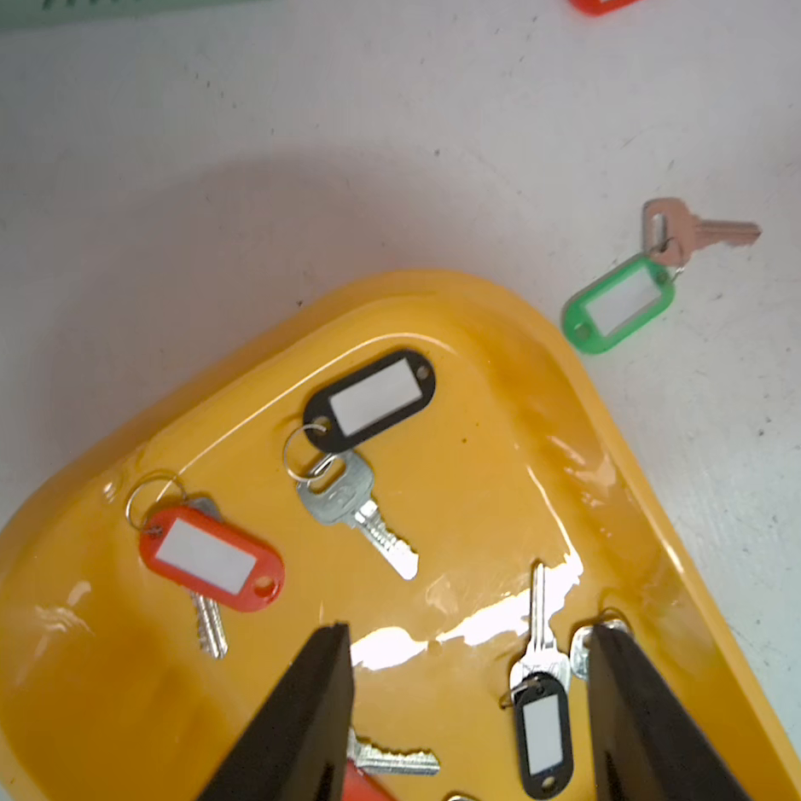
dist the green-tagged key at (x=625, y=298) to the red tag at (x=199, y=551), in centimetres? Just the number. 17.5
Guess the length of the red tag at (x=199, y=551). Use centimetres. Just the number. 4.9
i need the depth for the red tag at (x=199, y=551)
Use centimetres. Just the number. 19.1
